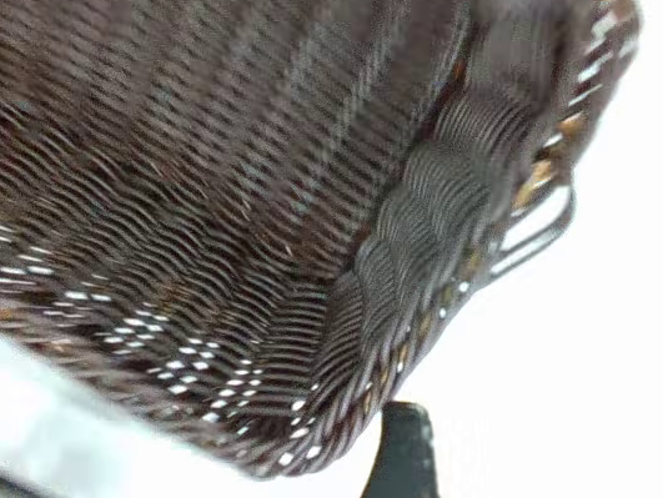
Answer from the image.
Query: Length of the straight line joining the spot at pixel (526, 366) and the spot at pixel (658, 54), in m?
Result: approx. 0.170 metres
Query: Length of the straight line joining the spot at pixel (657, 99) and the spot at pixel (639, 427), in m?
Result: approx. 0.179 metres
Query: Length of the straight line joining the spot at pixel (628, 256) and the spot at pixel (641, 222), in m?
Result: approx. 0.018 metres
Query: In this image, is the spot at pixel (526, 366) over 0.2 metres away from the camera?
Result: yes
